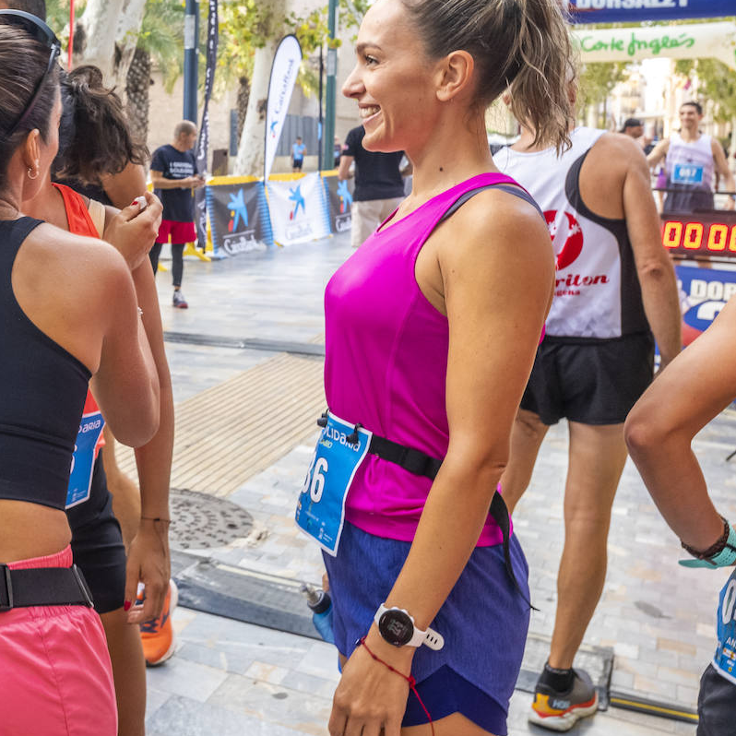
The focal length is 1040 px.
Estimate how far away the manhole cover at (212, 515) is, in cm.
491.8
